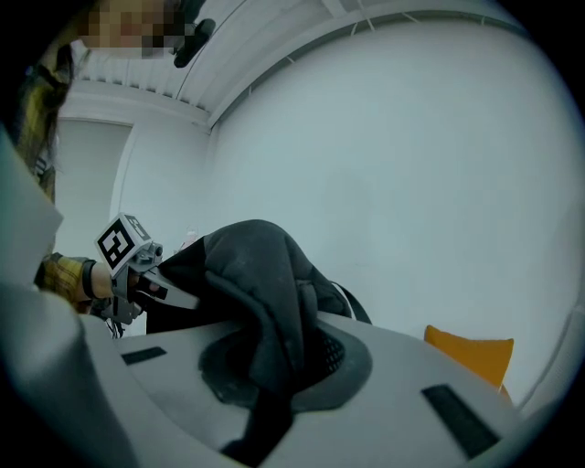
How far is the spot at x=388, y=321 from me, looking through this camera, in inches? 16.1 inches.
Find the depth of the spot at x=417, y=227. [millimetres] 371 millimetres.
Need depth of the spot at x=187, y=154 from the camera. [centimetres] 127.1 centimetres.
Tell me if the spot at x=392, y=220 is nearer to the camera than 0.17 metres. No.
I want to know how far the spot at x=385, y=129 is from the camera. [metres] 0.411 metres.
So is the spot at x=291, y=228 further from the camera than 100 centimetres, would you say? No.
